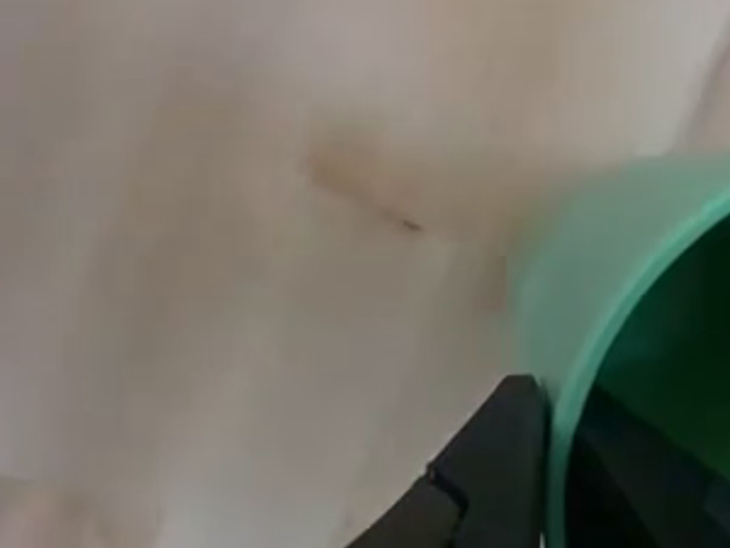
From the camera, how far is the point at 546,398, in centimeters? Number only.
10

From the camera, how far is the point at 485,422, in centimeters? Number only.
9

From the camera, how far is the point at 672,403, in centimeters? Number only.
18

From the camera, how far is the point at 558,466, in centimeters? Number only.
9

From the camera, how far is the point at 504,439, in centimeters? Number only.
8

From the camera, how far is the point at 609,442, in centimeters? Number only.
8

